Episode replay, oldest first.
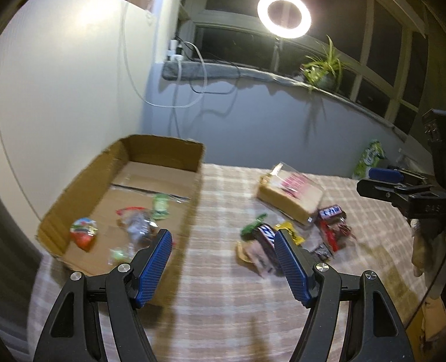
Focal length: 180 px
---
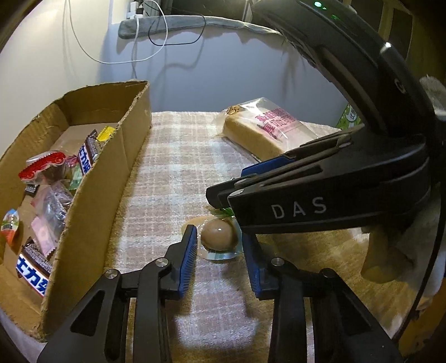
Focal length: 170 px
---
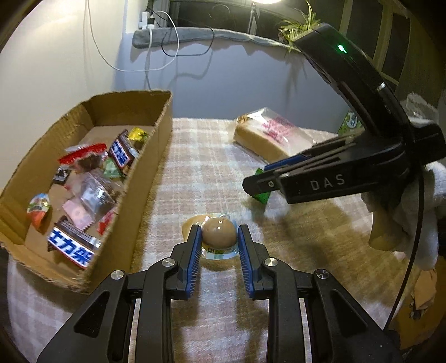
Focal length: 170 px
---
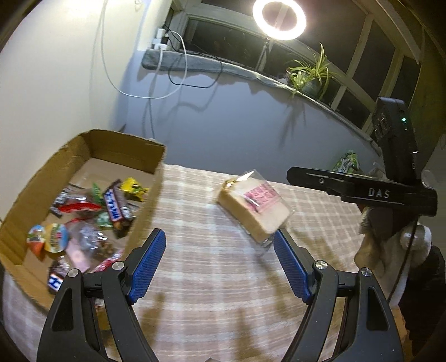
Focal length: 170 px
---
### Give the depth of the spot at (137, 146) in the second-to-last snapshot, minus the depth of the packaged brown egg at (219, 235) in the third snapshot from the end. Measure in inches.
3 inches.

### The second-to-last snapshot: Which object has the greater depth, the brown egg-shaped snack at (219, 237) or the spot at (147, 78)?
The spot at (147, 78).

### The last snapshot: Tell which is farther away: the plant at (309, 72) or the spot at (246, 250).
The plant at (309, 72).

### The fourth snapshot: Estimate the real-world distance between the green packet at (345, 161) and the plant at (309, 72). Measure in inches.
21 inches.

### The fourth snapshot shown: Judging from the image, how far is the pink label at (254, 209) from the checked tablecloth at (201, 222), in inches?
3 inches.

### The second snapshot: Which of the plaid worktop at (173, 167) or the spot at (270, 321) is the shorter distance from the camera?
The spot at (270, 321).

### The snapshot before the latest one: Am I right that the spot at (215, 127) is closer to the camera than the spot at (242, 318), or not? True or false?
False.

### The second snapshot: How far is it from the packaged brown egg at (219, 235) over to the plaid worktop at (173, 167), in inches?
3 inches.

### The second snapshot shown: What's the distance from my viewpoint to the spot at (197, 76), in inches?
21 inches.

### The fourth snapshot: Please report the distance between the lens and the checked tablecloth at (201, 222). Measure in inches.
10 inches.

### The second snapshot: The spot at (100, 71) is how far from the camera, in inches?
14 inches.

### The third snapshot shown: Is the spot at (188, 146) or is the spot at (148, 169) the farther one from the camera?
The spot at (188, 146).

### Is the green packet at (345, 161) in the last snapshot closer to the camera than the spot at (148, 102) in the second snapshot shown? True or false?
False.

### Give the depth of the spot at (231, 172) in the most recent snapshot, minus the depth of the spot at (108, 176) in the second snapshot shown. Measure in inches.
29 inches.

